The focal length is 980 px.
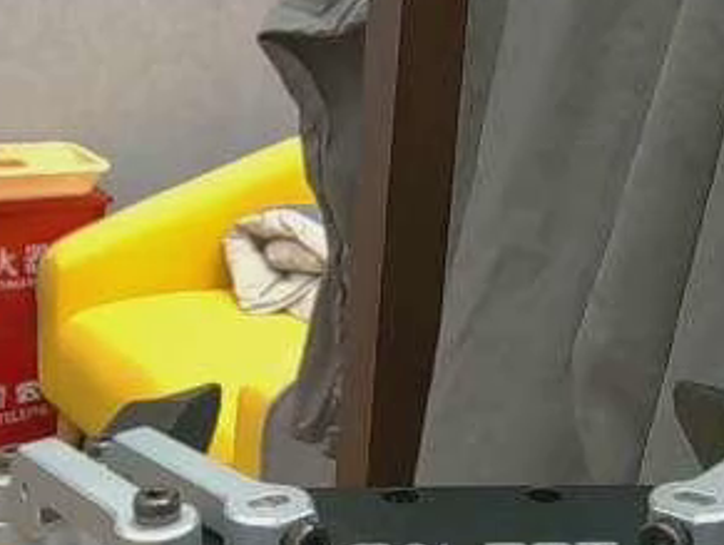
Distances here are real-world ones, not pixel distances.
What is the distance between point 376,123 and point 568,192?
0.10 m

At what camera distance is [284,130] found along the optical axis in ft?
7.62

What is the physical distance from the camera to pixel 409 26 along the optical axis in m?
0.41

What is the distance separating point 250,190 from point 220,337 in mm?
385

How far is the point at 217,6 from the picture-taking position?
2.14 meters

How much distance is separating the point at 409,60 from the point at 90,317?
4.896 ft

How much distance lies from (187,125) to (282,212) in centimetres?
44.9

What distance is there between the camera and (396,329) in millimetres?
437

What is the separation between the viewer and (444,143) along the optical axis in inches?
16.72

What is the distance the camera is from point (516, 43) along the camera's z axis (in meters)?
0.38

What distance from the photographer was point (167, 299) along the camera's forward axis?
73.39 inches

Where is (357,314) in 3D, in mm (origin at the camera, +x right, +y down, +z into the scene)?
(-2, 19, 449)

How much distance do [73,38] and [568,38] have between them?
1793mm

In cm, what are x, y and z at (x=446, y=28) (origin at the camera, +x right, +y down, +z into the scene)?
(3.6, -10.4, 41.1)

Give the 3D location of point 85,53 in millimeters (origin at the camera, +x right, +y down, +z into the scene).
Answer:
(-564, -448, 1992)

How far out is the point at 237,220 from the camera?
1947 mm

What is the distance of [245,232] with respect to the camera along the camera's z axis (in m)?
1.93
